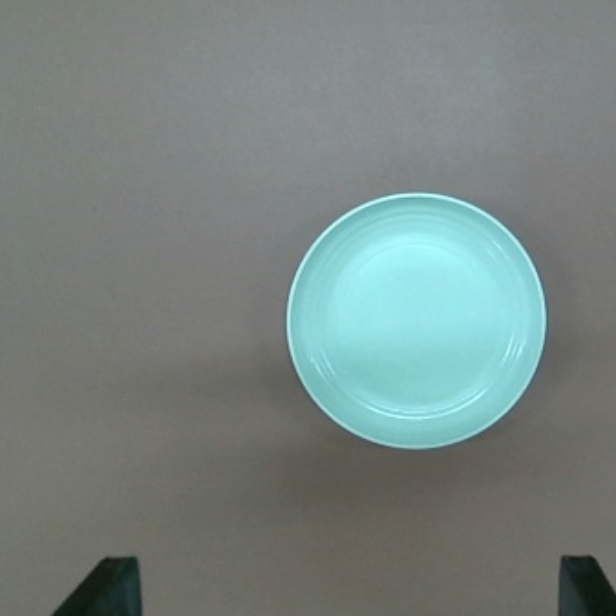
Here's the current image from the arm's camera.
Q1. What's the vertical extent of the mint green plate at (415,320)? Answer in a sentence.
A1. The mint green plate at (415,320) stands 2.2 cm high.

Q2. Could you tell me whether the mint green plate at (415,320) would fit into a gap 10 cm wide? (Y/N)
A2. N

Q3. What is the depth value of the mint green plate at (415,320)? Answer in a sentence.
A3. The distance from the camera to the mint green plate at (415,320) is 55.9 cm.

